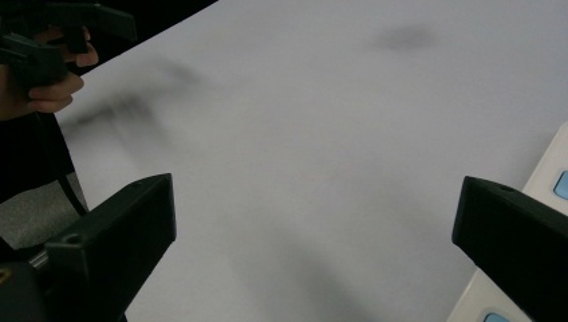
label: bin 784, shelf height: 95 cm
Operator: which one closer to camera, the surface at [164, 167] or the surface at [468, 191]?
Robot: surface at [468, 191]
Operator: Compare the depth of the surface at [267, 183] and the surface at [281, 24]; which is closer to the camera?
Robot: surface at [267, 183]
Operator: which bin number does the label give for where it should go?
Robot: the label says it should go in bin 784.
Operator: Could you tell me how far apart the spot located at [552, 176] and the surface at [281, 24] really are (inches)? Leave out the unit.
Robot: 14.1
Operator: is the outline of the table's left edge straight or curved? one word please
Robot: straight
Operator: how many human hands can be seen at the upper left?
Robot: just one
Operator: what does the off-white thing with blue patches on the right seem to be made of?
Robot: it looks like it's made of plastic.
Operator: Which has the larger depth value, the surface at [378, 171] or the spot located at [552, 176]?
Robot: surface at [378, 171]
